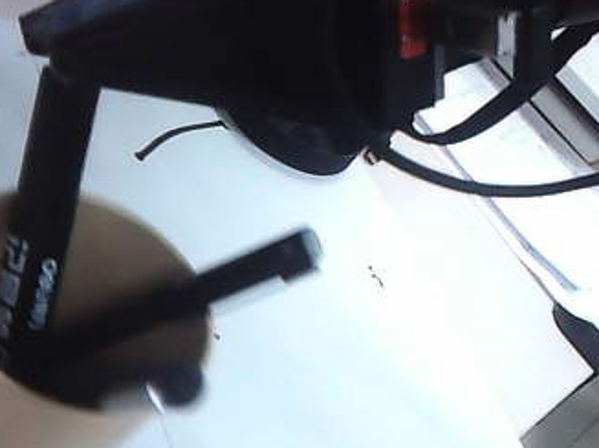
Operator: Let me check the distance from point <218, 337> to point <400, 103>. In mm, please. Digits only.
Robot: 188
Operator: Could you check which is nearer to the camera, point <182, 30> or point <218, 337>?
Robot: point <182, 30>
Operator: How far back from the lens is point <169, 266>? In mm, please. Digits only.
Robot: 246
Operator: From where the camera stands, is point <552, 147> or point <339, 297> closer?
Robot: point <339, 297>
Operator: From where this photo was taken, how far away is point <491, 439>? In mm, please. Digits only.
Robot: 428
